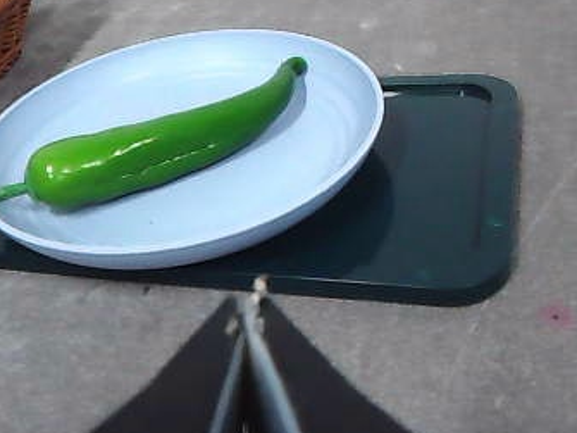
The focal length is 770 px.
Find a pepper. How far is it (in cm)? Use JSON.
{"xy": [150, 147], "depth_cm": 35.8}
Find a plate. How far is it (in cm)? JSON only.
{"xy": [329, 125], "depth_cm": 38.1}
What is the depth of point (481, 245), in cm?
30.6
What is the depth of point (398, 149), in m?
0.37
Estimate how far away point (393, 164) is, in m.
0.36
